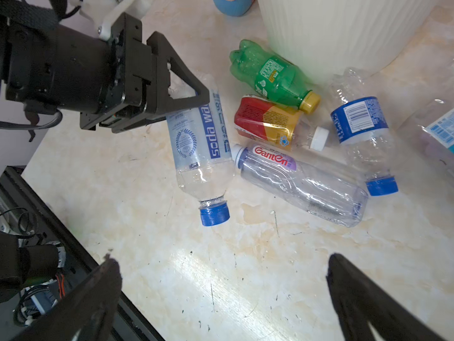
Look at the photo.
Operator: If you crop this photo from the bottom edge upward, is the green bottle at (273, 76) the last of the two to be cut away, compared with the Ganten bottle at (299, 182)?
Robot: yes
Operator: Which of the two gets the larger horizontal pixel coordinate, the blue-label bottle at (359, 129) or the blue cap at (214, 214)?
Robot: the blue-label bottle
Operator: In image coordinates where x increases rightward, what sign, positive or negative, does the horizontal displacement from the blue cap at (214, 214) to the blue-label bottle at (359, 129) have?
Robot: positive
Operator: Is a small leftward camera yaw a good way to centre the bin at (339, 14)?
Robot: no
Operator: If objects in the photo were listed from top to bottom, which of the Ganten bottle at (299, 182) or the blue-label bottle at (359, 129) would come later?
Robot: the Ganten bottle
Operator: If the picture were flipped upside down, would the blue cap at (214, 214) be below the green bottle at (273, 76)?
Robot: no
